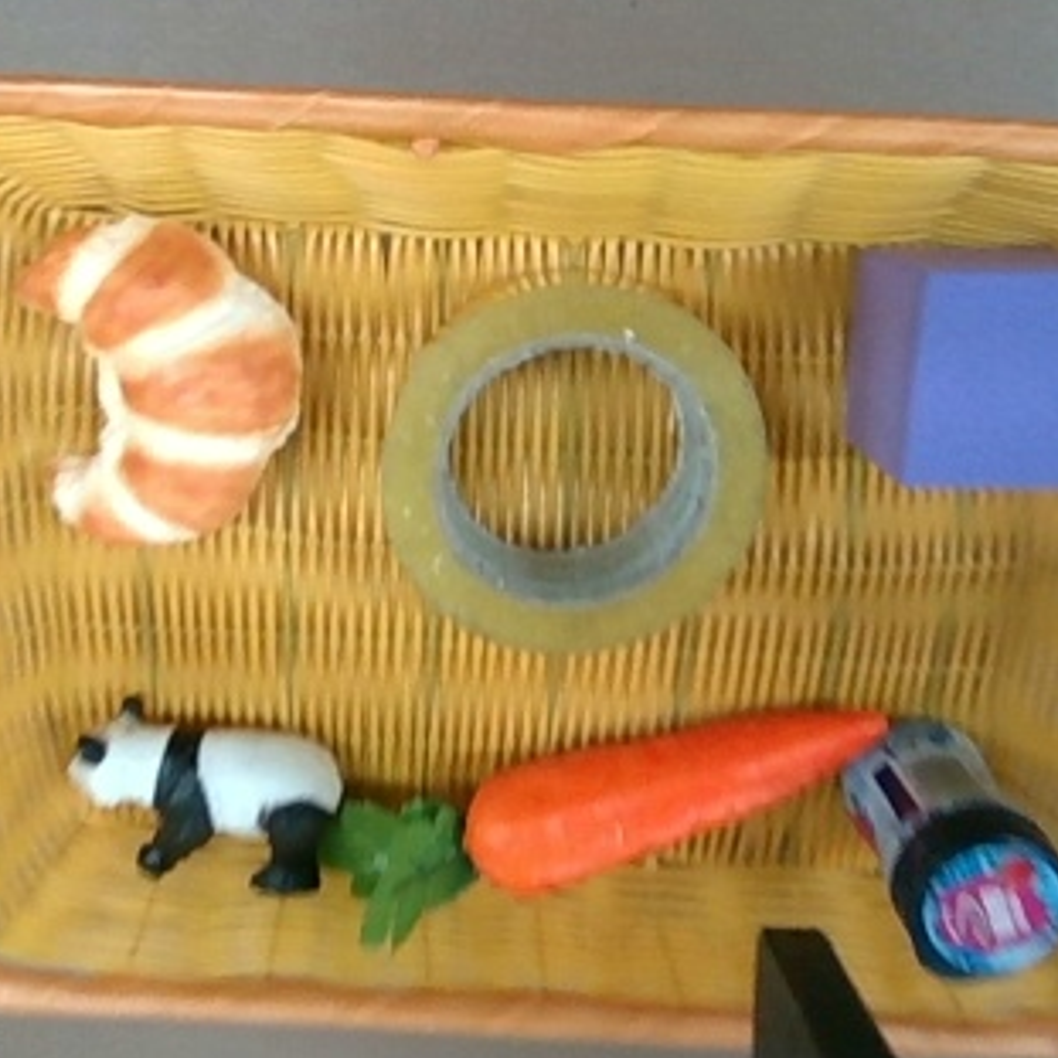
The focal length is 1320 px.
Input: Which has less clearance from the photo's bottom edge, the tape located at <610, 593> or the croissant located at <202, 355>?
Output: the tape
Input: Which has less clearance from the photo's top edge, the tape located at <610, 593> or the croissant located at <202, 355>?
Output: the croissant
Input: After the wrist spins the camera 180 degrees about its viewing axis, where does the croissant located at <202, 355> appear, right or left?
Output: right
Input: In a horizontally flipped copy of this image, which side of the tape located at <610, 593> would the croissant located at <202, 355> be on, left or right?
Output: right
